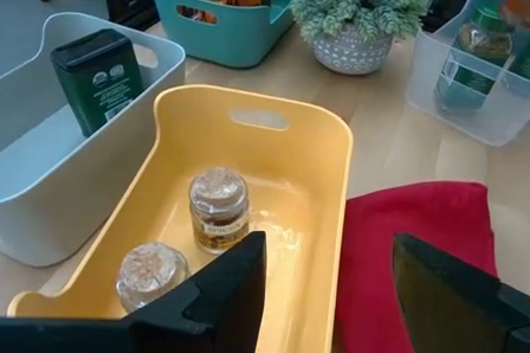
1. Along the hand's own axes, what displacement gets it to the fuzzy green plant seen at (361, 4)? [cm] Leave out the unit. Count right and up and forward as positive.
[+6.8, +9.4, +32.6]
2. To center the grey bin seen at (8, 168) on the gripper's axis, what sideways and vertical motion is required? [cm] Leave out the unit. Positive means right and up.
[-24.0, -4.1]
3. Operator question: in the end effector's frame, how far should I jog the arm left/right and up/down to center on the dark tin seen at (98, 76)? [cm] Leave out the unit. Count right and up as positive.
[-15.8, +3.2]
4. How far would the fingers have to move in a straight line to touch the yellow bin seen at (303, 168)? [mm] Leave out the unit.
203
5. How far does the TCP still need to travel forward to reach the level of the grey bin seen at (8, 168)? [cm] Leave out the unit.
20.5
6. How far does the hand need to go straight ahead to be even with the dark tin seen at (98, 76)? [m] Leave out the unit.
0.217
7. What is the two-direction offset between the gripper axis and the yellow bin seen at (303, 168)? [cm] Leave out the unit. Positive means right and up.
[+0.6, -3.9]
